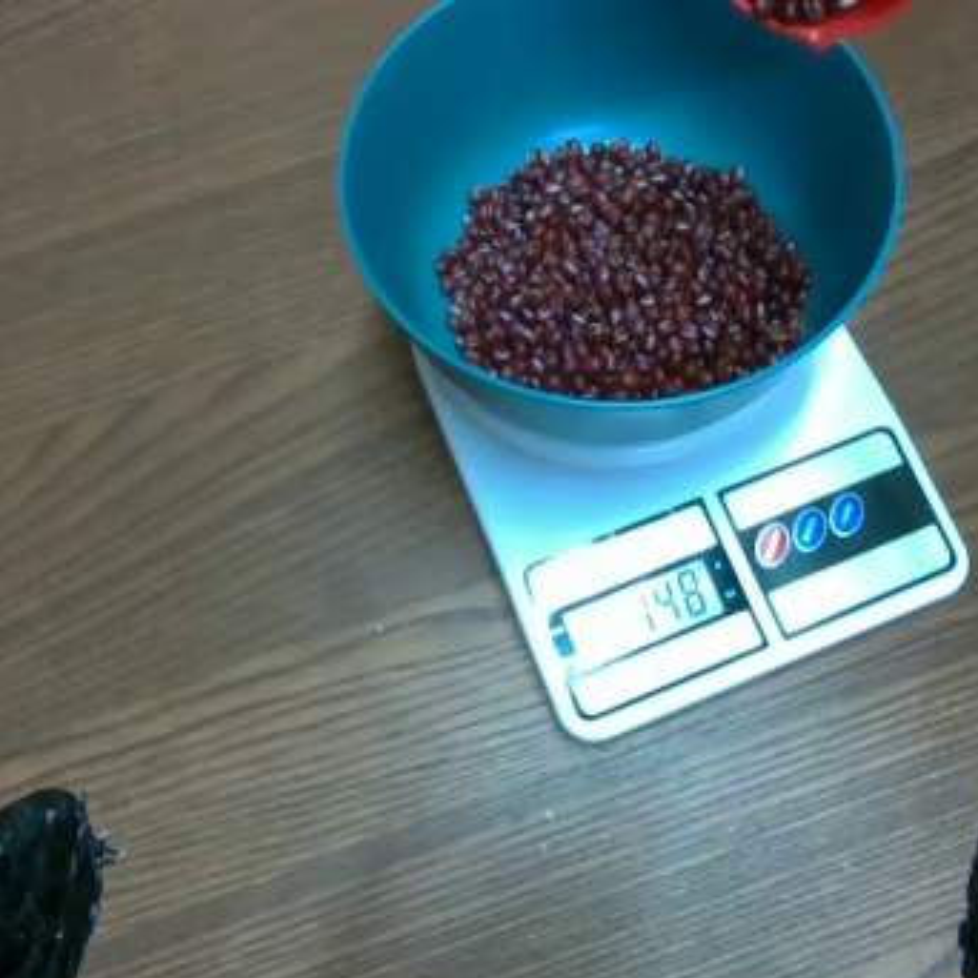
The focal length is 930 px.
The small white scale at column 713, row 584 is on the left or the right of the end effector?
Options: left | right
right
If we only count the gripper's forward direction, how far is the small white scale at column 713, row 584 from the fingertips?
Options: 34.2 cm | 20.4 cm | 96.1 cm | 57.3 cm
20.4 cm
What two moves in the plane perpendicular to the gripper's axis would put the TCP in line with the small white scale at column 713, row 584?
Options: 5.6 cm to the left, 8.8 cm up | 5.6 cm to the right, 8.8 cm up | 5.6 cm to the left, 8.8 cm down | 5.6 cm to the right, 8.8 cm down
5.6 cm to the right, 8.8 cm down
